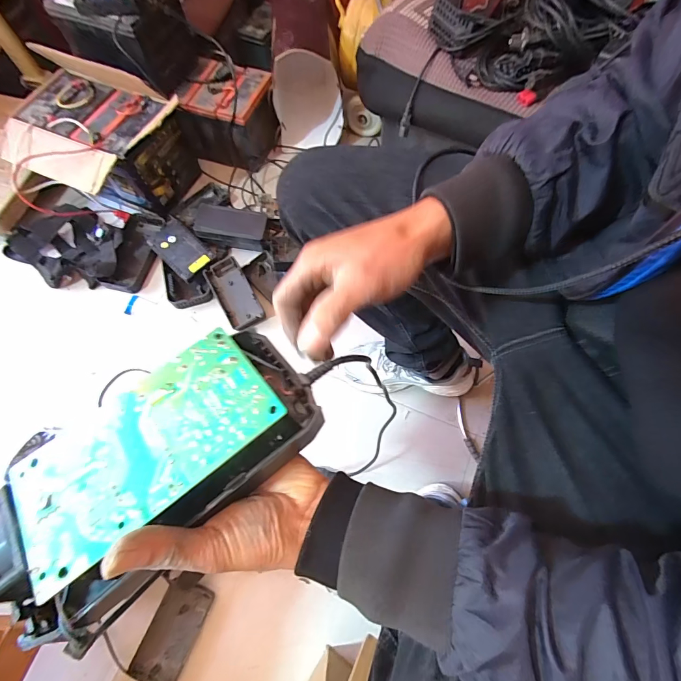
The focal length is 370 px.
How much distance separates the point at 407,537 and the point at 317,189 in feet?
1.164

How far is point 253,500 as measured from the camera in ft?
0.814

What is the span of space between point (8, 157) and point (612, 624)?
1205 mm

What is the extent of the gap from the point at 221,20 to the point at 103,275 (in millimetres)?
814

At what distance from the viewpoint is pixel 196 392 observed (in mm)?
243

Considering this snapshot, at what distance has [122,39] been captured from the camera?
29.79 inches

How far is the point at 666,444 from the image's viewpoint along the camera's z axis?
0.239m

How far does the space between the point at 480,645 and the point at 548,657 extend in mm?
36

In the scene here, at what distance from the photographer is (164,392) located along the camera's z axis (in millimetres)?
247

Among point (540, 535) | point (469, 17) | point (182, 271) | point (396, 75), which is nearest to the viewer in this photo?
point (540, 535)

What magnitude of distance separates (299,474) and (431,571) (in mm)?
105

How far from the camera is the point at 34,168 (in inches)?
31.28

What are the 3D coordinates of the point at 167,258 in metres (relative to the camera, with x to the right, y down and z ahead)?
(-0.406, -0.194, 0.862)

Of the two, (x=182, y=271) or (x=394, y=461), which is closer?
(x=394, y=461)

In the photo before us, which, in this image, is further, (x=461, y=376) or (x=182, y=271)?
(x=182, y=271)

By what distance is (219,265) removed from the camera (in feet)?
2.822

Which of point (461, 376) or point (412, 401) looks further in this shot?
point (412, 401)

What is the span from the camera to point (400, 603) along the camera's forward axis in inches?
8.75

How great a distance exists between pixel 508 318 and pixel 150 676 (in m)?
0.797

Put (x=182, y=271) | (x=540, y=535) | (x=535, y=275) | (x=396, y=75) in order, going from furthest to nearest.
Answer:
(x=182, y=271)
(x=396, y=75)
(x=535, y=275)
(x=540, y=535)

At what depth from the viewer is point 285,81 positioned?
103.3cm

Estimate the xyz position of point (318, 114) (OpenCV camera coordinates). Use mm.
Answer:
(-74, -769, 1248)

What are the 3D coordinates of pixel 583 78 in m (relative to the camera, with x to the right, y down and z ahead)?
(0.367, -0.396, 0.554)
